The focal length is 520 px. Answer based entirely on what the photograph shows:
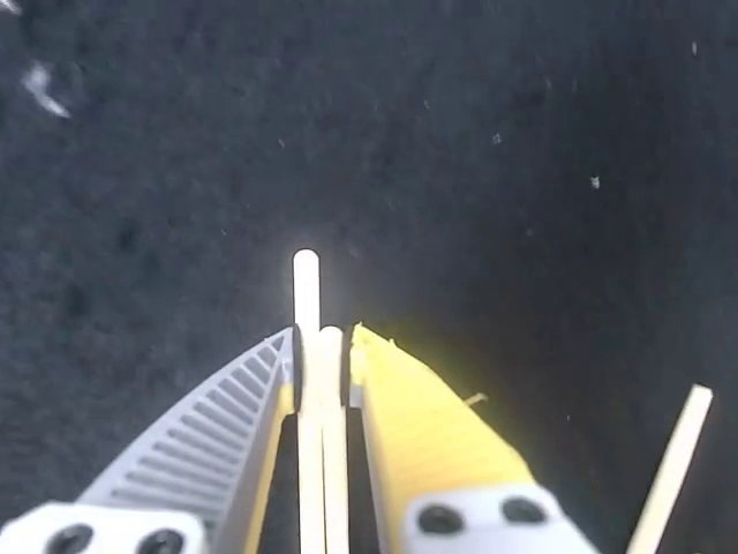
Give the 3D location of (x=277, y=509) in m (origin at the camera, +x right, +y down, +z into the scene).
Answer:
(-0.018, 0.054, 0.120)

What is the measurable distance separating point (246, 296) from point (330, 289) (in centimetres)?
1.9

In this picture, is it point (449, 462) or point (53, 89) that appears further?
point (53, 89)

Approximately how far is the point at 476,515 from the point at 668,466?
0.294ft

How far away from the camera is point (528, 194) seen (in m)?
0.124

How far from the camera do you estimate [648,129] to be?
12.6 cm

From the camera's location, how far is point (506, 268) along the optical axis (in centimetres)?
12.5

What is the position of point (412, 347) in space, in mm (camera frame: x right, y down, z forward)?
(13, 19, 125)

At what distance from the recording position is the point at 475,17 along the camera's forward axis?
0.119 meters

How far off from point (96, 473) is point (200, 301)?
0.045 m

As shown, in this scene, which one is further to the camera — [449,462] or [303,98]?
[303,98]

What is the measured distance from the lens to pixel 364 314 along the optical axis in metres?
0.122

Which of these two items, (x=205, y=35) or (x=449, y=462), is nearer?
(x=449, y=462)

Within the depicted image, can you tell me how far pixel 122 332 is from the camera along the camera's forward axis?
0.117 m

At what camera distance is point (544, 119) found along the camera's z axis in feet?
0.403

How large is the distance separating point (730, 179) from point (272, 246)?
0.113 metres

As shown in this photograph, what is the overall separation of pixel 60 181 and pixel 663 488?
163 millimetres

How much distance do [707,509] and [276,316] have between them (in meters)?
0.125

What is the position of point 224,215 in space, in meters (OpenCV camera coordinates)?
(-0.029, -0.012, 0.117)

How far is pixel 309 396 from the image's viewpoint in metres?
0.119

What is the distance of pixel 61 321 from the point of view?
11.5 centimetres
